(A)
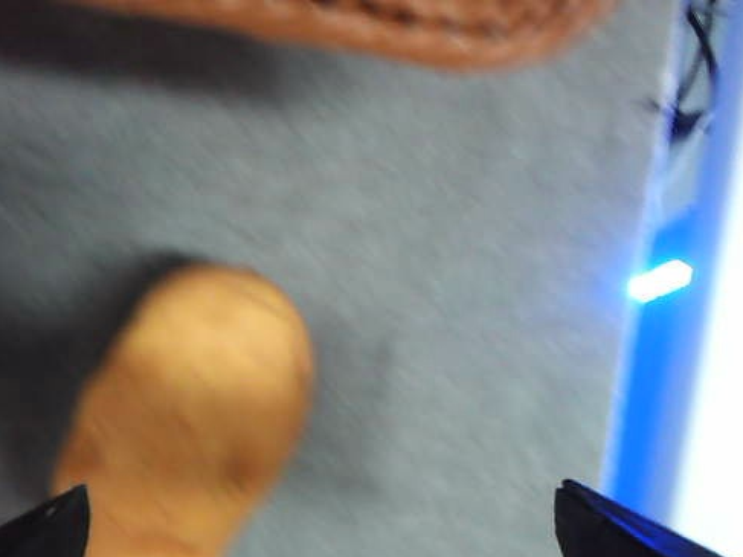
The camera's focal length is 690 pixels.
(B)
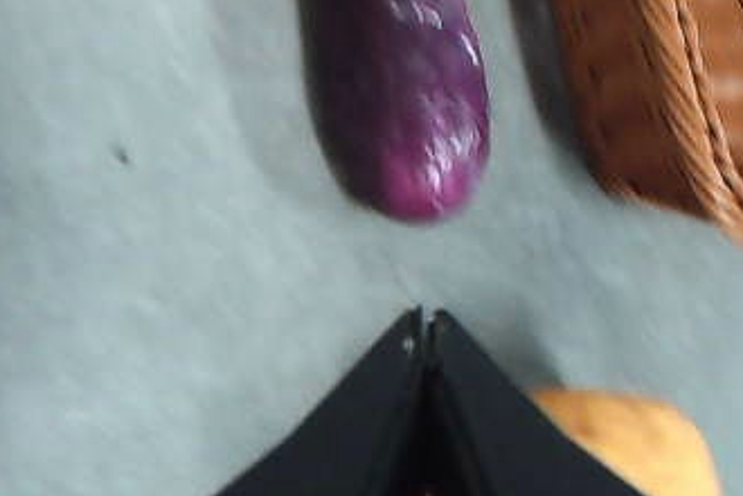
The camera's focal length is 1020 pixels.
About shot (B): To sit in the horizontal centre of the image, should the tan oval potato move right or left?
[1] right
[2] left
2
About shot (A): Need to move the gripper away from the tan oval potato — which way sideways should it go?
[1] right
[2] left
1
